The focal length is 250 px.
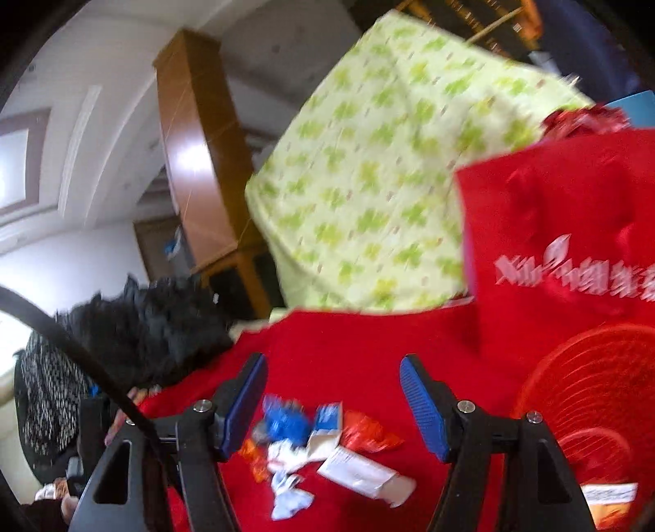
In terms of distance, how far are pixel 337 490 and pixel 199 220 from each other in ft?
4.383

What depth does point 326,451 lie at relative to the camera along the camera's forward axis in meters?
0.303

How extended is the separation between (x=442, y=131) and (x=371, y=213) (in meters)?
0.480

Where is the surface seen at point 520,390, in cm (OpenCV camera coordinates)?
(28.4, 15.4, 27.8)

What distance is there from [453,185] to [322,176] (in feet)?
1.988

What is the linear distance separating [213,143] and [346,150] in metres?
0.725

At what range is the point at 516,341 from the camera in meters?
0.294

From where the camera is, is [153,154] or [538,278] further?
[153,154]

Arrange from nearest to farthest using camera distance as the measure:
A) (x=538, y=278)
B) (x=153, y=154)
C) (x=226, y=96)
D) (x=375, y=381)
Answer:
(x=538, y=278) → (x=375, y=381) → (x=226, y=96) → (x=153, y=154)

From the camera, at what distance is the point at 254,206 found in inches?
47.82

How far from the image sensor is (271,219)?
1.155 metres

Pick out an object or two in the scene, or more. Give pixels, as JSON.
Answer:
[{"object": "orange-and-white packet", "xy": [610, 503]}, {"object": "basket", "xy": [594, 409]}]

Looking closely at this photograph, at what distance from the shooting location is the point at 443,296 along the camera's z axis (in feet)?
2.675

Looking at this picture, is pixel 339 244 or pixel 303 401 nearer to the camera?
pixel 303 401

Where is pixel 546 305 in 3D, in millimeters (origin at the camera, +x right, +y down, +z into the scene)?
(275, 21, 235)

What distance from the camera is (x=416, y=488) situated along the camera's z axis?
0.714 feet

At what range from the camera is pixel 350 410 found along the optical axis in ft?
1.382

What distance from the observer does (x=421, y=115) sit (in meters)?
0.661
